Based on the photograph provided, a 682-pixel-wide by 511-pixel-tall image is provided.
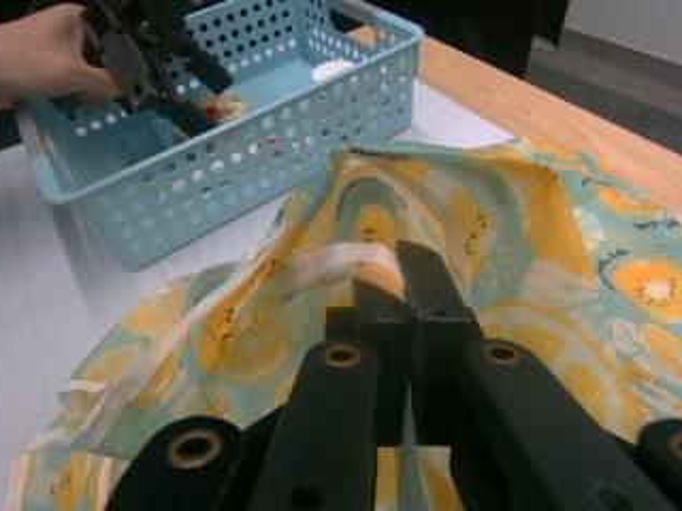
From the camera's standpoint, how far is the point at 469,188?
15.9 centimetres

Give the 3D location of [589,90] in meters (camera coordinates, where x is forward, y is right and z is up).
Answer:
(1.506, 0.822, 0.547)

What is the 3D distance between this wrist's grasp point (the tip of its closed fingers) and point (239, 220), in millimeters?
273

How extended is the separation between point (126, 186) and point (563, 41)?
183.4 centimetres

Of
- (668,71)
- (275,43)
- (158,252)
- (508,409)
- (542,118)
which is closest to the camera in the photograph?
(508,409)

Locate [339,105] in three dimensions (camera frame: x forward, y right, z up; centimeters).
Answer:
(35.4, -0.1, 11.5)

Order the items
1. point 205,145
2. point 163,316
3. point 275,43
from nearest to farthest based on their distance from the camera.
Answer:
point 163,316 → point 205,145 → point 275,43

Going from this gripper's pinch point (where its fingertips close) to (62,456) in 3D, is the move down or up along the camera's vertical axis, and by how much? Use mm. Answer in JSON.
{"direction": "down", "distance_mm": 99}

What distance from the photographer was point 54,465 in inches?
9.48

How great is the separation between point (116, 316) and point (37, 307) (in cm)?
6.6

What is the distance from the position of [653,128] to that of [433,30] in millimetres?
715

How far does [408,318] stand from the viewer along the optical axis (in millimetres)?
82

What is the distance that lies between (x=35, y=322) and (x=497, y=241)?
32.0 centimetres

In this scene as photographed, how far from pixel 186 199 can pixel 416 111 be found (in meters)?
0.228

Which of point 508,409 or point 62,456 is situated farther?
point 62,456

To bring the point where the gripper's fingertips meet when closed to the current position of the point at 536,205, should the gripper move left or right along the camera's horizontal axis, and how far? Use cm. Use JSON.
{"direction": "right", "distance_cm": 5.6}

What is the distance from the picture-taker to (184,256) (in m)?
0.349

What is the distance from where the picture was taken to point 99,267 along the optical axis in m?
0.355

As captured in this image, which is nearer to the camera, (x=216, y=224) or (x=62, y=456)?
(x=62, y=456)

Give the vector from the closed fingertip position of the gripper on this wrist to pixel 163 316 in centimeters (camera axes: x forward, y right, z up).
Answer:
(17.1, -11.9, -3.1)

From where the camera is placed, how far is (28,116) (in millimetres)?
354

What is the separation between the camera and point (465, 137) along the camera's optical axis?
15.70 inches

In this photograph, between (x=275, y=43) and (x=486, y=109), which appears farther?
(x=275, y=43)

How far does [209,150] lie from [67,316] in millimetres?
154

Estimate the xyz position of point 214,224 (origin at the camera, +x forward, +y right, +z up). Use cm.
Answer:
(35.7, -9.7, 2.4)

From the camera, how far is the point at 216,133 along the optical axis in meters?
0.306

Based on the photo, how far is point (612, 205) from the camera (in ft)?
1.029
